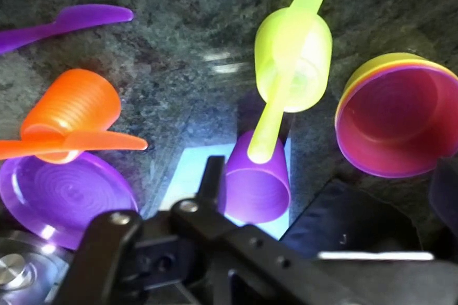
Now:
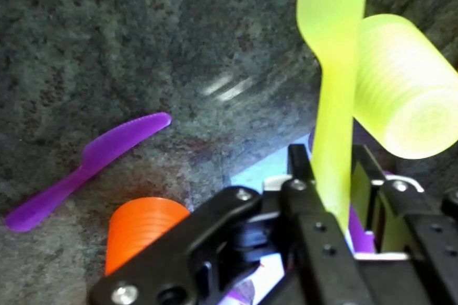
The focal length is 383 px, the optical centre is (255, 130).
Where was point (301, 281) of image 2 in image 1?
on the gripper
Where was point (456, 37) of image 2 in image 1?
[356, 53]
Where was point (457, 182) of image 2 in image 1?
[328, 173]
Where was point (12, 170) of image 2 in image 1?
[3, 2]
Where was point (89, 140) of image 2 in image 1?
[68, 5]
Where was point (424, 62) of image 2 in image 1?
[305, 42]
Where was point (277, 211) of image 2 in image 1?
on the gripper
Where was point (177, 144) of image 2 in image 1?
[130, 39]
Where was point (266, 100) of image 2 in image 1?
[206, 36]
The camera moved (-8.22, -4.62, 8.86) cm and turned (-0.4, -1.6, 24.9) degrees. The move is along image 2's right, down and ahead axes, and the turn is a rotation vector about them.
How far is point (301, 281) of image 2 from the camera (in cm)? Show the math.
Match in image 1: it moves with the camera, so can't triangulate
Estimated depth ≈ 8.5 cm
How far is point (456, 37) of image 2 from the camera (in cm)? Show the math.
Match in image 1: (356, 53)
Lens distortion: small
Without the rotation = (356, 53) rotated by (0.4, 1.6, -24.9) degrees = (325, 12)
Parallax in x = 325 - 456 = -131 px
Pixels from centre = 325 - 255 = 70 px
Depth = (focal length × move right - pixels from centre × move ahead) / parallax = (383 × (-8.22) - 70 × 8.86) / (-131) = (-3148.26 - 620.2) / (-131) = -3768.46 / (-131) = 28.8 cm
